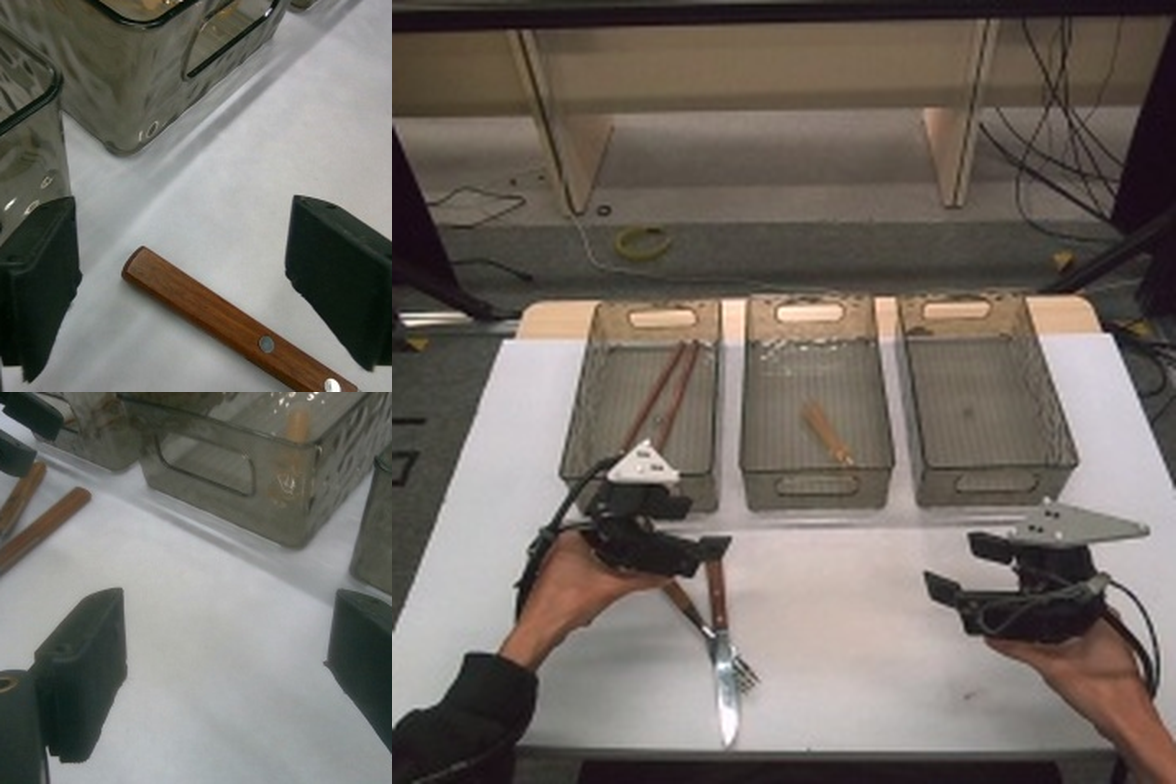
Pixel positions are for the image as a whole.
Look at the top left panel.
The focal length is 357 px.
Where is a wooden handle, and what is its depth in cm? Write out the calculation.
Location: (233, 322)
Edges: (228, 347), (249, 315)
Apparent size = sqrt((249 - 228)**2 + (347 - 315)**2) = 38 px
Real size ~ 1.5 cm
Depth = focal length * real size / apparent size = 357 * 1.5 / 38 = 14.1 cm
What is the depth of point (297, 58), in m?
0.233
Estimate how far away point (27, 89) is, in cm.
11.6
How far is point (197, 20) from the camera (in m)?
0.134
